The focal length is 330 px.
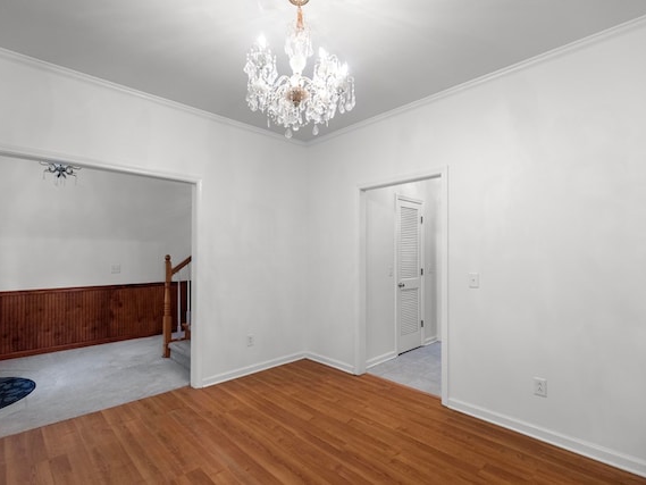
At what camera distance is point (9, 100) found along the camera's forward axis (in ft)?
7.83

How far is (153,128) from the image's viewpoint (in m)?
3.13

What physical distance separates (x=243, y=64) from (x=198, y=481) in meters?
2.97

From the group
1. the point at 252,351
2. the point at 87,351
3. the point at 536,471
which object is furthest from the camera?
the point at 87,351

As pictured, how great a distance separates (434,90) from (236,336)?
3270 mm

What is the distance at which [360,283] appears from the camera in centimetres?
386

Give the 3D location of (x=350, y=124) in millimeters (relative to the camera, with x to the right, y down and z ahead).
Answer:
(315, -1401, 3890)

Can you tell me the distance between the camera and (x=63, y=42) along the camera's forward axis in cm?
228

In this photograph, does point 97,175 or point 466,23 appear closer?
point 466,23

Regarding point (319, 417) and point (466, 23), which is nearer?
point (466, 23)

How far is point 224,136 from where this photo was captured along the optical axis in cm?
366

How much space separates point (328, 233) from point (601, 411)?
115 inches

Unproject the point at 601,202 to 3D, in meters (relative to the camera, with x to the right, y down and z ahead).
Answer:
(1.91, -0.27, 2.33)

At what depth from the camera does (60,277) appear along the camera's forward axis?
4.70 meters

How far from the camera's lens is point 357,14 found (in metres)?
2.06

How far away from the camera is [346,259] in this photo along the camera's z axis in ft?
13.0

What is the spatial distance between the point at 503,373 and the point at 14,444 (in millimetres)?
3782

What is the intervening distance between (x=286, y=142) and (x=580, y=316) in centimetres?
349

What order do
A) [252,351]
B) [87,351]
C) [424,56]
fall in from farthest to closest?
[87,351], [252,351], [424,56]

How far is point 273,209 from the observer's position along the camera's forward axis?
4096 mm

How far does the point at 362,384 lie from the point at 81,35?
12.7 ft

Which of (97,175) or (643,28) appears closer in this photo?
(643,28)

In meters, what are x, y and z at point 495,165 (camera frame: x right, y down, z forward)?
(1.45, -0.65, 2.82)
